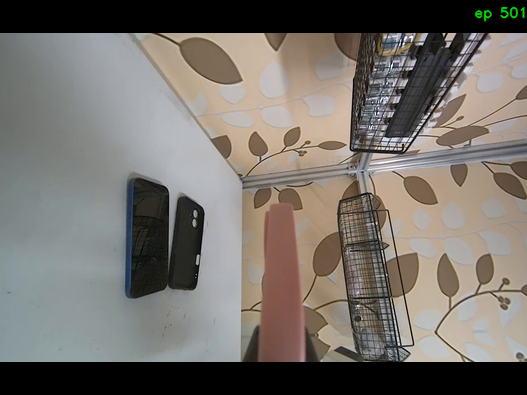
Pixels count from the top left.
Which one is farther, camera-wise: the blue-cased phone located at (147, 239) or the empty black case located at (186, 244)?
empty black case

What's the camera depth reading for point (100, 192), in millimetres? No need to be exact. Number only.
279

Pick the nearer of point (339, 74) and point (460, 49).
point (460, 49)

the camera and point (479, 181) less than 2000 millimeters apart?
yes

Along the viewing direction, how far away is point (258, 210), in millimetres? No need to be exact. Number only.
821

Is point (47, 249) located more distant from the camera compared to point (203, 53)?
no

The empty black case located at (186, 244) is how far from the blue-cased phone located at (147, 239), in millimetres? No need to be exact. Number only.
100

